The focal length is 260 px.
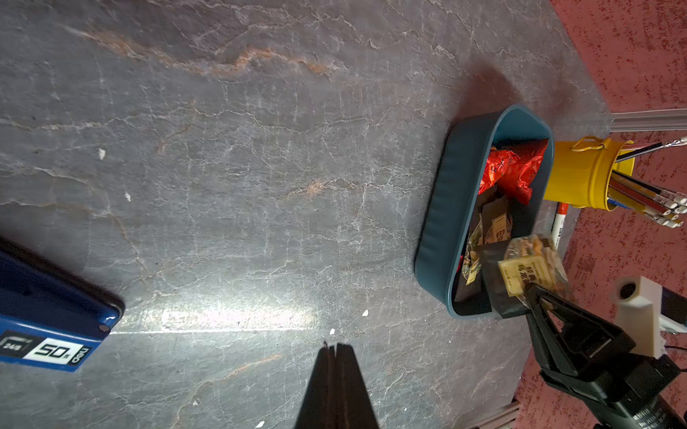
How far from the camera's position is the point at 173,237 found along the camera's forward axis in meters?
0.194

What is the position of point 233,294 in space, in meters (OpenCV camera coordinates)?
(-0.099, 0.067, 0.229)

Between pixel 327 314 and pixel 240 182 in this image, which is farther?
pixel 327 314

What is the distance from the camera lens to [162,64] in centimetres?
16.9

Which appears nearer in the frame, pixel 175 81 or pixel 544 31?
pixel 175 81

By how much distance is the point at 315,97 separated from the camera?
230 mm

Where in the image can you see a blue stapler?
(31, 314)

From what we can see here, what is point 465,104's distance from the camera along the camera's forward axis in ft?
1.118

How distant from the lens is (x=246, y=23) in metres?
0.189

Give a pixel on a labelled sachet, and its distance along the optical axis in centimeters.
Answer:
(531, 263), 29.8 centimeters

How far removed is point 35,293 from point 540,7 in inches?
24.10

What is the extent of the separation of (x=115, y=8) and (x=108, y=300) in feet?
0.590

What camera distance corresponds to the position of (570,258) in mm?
700

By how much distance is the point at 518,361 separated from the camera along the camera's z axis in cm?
64.5

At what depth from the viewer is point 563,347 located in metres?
0.257

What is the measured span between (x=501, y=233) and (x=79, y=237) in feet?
1.413

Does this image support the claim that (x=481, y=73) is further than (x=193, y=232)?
Yes

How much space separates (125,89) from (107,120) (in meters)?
0.022

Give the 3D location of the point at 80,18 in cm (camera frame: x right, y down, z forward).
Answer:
(-15.4, -10.7, 14.5)
